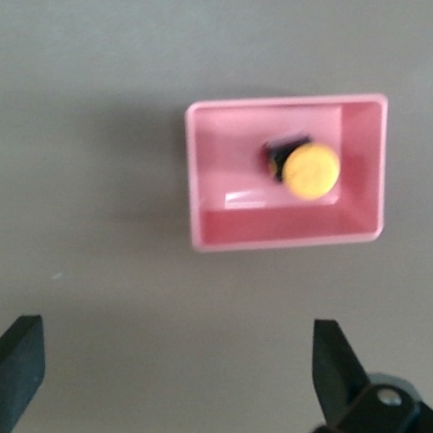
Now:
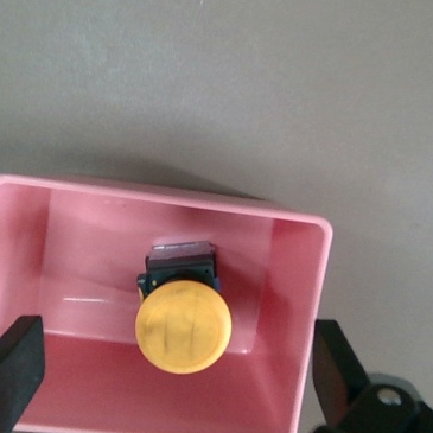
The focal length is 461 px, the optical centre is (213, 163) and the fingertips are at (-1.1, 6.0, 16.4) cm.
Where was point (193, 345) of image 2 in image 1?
[320, 178]
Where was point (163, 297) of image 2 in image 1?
[297, 154]
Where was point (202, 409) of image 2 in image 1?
[321, 229]
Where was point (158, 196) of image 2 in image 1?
[275, 100]
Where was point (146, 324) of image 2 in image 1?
[290, 172]
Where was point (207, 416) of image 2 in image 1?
[325, 232]
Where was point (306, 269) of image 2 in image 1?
[372, 133]
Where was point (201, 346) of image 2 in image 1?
[324, 178]
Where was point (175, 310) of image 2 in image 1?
[307, 159]
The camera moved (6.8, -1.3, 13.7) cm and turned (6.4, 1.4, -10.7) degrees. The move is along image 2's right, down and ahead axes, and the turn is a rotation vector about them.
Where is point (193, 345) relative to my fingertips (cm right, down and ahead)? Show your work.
In image 1: (320, 178)
Lens distortion: small
With the camera's turn undone = (320, 178) rotated by (-6.4, -1.4, 10.7) degrees = (300, 248)
Shift in x = 300 - 193 = 107 px
Pixels from centre = 300 - 213 = 87 px
Depth = (focal length * move right - pixels from centre * move ahead) / shift = (461 * 6.8 - 87 * 13.7) / 107 = (3134.8 - 1191.9) / 107 = 1942.9 / 107 = 18.2 cm
Right of the camera = (x - centre x) * depth / focal length = (193 - 213) * 18.2 / 461 = -0.8 cm
Down from the camera = (y - centre y) * depth / focal length = (345 - 163) * 18.2 / 461 = 7.2 cm
From the fingertips = (right, down, depth) - fingertips = (-0.8, 7.2, 18.2) - (-1.1, 6.0, 16.4) = (0.3, 1.2, 1.8) cm
Between the fingers? no
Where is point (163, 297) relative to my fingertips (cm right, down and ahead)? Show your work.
In image 1: (297, 154)
Lens distortion: small
With the camera's turn undone = (297, 154) rotated by (-6.4, -1.4, 10.7) degrees = (281, 220)
Shift in x = 281 - 163 = 118 px
Pixels from centre = 281 - 213 = 68 px
Depth = (focal length * move right - pixels from centre * move ahead) / shift = (461 * 6.8 - 68 * 13.7) / 118 = (3134.8 - 931.6) / 118 = 2203.2 / 118 = 18.7 cm
Right of the camera = (x - centre x) * depth / focal length = (163 - 213) * 18.7 / 461 = -2.0 cm
Down from the camera = (y - centre y) * depth / focal length = (297 - 163) * 18.7 / 461 = 5.4 cm
From the fingertips = (right, down, depth) - fingertips = (-2.0, 5.4, 18.7) - (-1.1, 6.0, 16.4) = (-0.9, -0.6, 2.3) cm
Between the fingers? no
